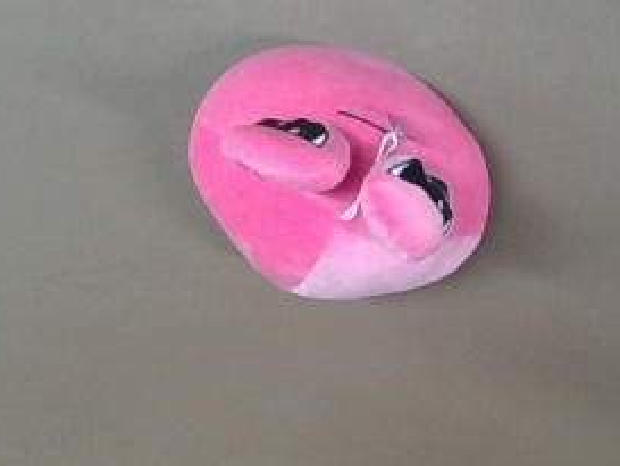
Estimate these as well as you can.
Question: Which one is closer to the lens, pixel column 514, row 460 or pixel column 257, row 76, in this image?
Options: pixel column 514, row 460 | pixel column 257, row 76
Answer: pixel column 257, row 76

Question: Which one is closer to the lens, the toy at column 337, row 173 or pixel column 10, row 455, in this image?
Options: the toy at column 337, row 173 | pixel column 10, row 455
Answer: the toy at column 337, row 173

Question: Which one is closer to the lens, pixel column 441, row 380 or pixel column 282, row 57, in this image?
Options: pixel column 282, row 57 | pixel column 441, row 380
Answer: pixel column 282, row 57

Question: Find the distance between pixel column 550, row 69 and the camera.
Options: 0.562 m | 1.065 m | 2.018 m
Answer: 0.562 m

